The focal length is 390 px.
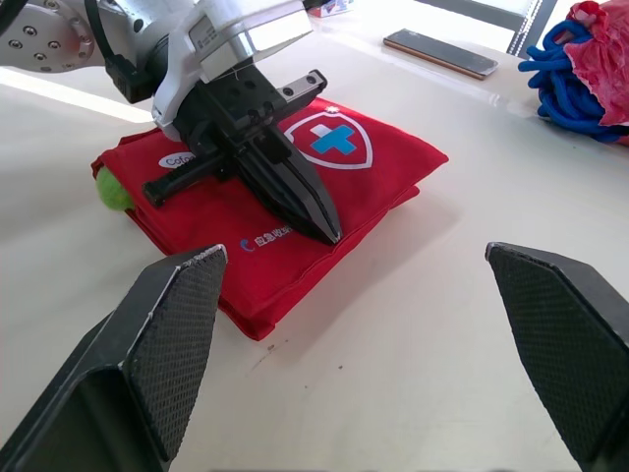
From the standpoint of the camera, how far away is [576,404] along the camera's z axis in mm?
68

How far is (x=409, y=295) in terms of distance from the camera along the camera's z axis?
0.755ft

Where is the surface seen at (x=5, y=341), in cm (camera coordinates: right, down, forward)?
(-15.7, 5.3, 18.9)

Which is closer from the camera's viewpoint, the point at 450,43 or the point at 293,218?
the point at 293,218

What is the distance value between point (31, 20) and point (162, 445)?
0.833 feet

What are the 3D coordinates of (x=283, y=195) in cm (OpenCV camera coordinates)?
(-1.8, -2.2, 20.6)

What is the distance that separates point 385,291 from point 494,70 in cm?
43.4

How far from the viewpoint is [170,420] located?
0.222 ft

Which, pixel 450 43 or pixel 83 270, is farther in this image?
pixel 450 43

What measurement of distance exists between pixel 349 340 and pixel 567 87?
1.188 feet

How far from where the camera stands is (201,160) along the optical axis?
8.21 inches

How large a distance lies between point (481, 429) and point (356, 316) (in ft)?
0.266

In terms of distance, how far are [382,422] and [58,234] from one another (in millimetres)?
223

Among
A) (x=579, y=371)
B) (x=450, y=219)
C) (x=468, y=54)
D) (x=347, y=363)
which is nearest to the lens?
(x=579, y=371)

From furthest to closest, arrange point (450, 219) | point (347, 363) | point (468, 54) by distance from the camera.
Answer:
point (468, 54)
point (450, 219)
point (347, 363)

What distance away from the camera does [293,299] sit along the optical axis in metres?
0.210

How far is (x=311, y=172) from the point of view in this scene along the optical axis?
0.213m

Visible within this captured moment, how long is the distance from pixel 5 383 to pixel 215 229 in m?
0.120

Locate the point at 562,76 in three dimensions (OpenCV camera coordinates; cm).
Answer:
(24.7, -16.1, 38.2)

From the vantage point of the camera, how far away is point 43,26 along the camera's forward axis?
0.712ft

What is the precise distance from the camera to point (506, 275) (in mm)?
93

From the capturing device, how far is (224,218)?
21.1 cm

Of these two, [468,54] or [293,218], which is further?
[468,54]
